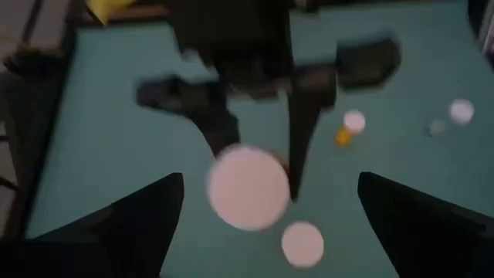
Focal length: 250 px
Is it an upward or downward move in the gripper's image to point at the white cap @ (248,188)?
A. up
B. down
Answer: B
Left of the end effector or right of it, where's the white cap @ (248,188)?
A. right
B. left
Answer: B
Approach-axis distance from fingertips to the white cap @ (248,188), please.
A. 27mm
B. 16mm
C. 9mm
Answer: A
